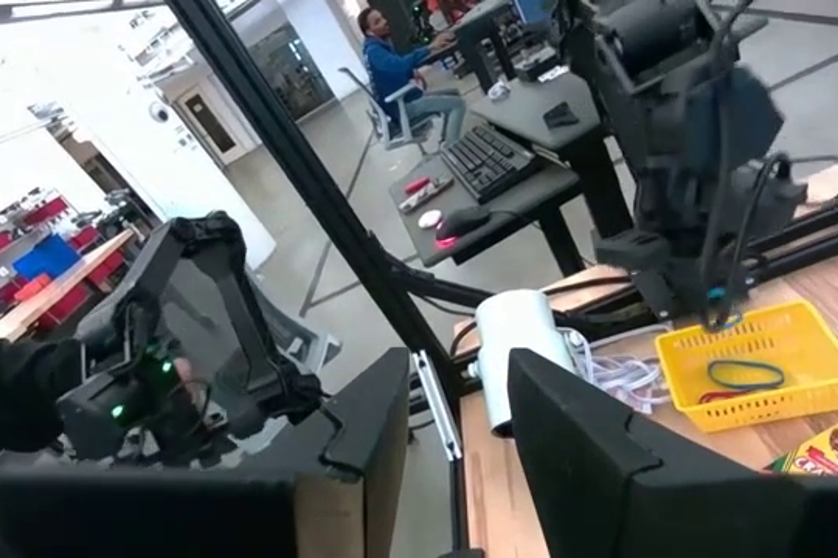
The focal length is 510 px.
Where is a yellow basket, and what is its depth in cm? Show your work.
Pixel: (781, 335)
Edge pixels: (746, 314), (773, 419)
Apparent size = sqrt((773 - 746)^2 + (419 - 314)^2) = 108 px
Physical size: about 11.7 cm
Distance = focal length * physical size / apparent size = 510 * 11.7 / 108 = 55.2 cm
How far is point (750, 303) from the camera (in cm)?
62.4
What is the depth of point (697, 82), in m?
0.33
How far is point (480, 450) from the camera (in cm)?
66.3
